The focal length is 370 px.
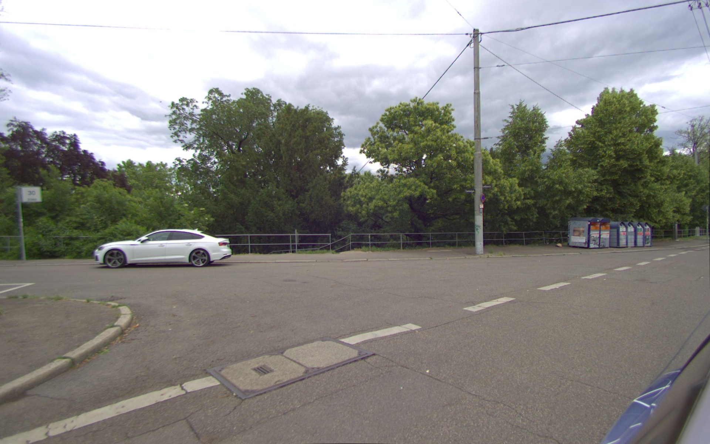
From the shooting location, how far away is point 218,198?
25251mm

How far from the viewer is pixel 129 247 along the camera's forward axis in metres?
13.1

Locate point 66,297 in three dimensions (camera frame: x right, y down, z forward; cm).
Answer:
(-588, 158, 758)

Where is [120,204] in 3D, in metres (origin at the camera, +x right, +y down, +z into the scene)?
(-11.12, -0.61, 17.75)

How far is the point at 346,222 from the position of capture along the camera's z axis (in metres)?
24.2

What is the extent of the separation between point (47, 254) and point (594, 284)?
2050 centimetres

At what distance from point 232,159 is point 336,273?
618 inches

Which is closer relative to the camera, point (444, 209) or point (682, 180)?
point (444, 209)

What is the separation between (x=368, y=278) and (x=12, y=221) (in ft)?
59.3

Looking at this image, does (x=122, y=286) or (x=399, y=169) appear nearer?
(x=122, y=286)

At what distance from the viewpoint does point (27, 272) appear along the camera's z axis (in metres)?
11.6

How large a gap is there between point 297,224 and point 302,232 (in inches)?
30.1

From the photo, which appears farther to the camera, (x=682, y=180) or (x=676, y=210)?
(x=682, y=180)

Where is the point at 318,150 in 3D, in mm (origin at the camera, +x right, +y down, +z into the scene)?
(-2072, -4270, 24041)

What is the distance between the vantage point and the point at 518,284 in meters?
9.00

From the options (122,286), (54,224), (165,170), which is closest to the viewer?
(122,286)

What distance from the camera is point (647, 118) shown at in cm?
3134

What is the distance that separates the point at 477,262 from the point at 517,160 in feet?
45.6

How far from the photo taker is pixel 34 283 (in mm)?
9500

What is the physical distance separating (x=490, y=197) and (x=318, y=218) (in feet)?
36.2

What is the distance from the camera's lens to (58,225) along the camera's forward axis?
16.7 meters

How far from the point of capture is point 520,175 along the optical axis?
25.5 m

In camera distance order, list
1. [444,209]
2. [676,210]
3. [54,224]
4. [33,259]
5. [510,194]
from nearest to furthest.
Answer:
[33,259], [54,224], [510,194], [444,209], [676,210]
